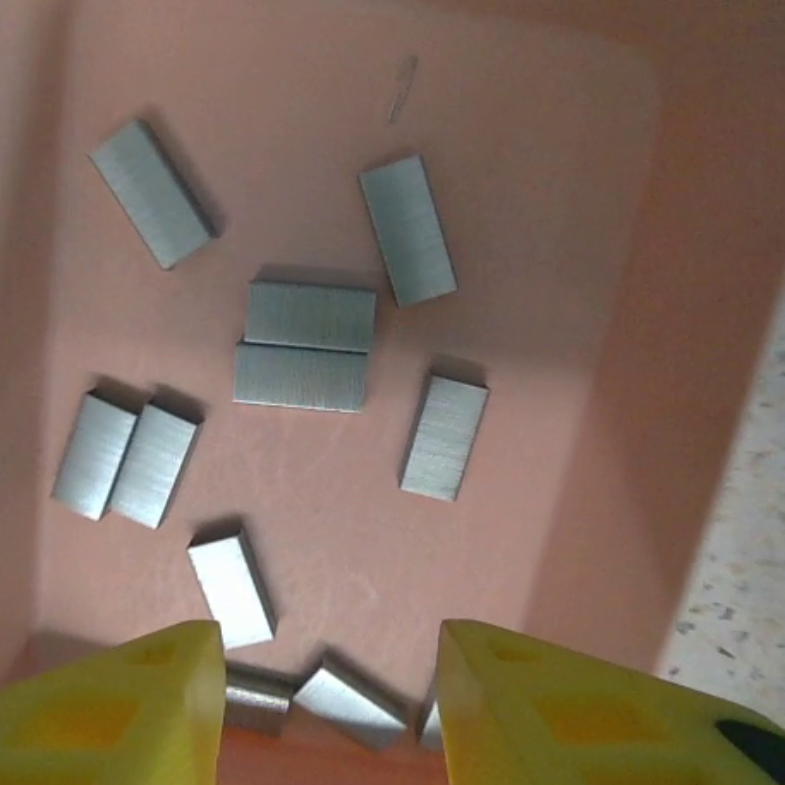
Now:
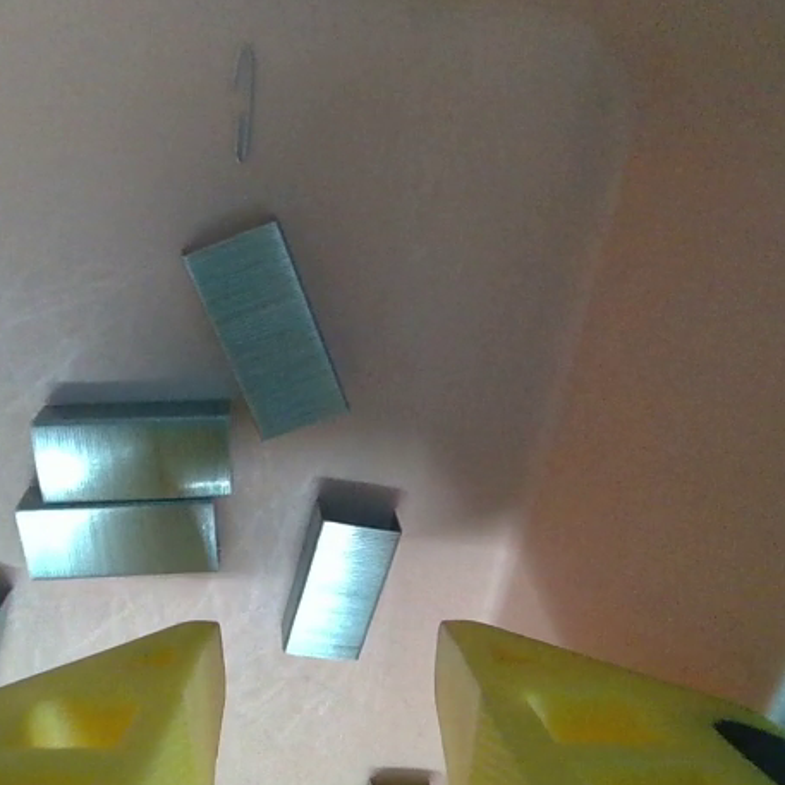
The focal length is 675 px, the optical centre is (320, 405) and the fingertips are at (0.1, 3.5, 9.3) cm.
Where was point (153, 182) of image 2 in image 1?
[344, 131]
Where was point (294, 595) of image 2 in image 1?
[409, 442]
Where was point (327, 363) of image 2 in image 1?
[445, 254]
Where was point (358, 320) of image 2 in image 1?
[469, 228]
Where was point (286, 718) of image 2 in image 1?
[396, 550]
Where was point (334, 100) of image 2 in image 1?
[464, 86]
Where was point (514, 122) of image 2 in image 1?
[584, 102]
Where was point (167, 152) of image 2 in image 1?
[354, 113]
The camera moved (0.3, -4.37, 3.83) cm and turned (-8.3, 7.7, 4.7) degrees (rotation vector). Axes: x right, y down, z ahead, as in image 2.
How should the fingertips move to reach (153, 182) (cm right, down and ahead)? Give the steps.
In image 1: (344, 131)
Lens distortion: small
With the camera's turn undone = (344, 131) rotated by (8.3, -7.7, -4.7) degrees = (223, 9)
Shift in y = 9 - 182 = -173 px
Pixels from centre = 9 - 405 = -396 px
Depth = (focal length * move down - pixels from centre * move ahead) / shift = (675 * (-4.37) - (-396) * 3.83) / (-173) = (-2949.75 - (-1516.68)) / (-173) = -1433.07 / (-173) = 8.3 cm
Right of the camera = (x - centre x) * depth / focal length = (153 - 320) * 8.3 / 675 = -2.1 cm
Down from the camera = (y - centre y) * depth / focal length = (182 - 405) * 8.3 / 675 = -2.7 cm
From the fingertips = (right, down, depth) - fingertips = (-2.1, -2.7, 8.3) - (0.1, 3.5, 9.3) = (-2.2, -6.2, -1.0) cm
Between the fingers? no
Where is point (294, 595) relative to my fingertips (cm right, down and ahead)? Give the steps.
In image 1: (409, 442)
Lens distortion: small
With the camera's turn undone = (409, 442) rotated by (8.3, -7.7, -4.7) degrees = (317, 340)
Shift in y = 340 - 595 = -255 px
Pixels from centre = 340 - 405 = -65 px
Depth = (focal length * move down - pixels from centre * move ahead) / shift = (675 * (-4.37) - (-65) * 3.83) / (-255) = (-2949.75 - (-248.95)) / (-255) = -2700.8 / (-255) = 10.6 cm
Right of the camera = (x - centre x) * depth / focal length = (294 - 320) * 10.6 / 675 = -0.4 cm
Down from the camera = (y - centre y) * depth / focal length = (595 - 405) * 10.6 / 675 = 3.0 cm
From the fingertips = (right, down, depth) - fingertips = (-0.4, 3.0, 10.6) - (0.1, 3.5, 9.3) = (-0.5, -0.5, 1.3) cm
Between the fingers? maybe
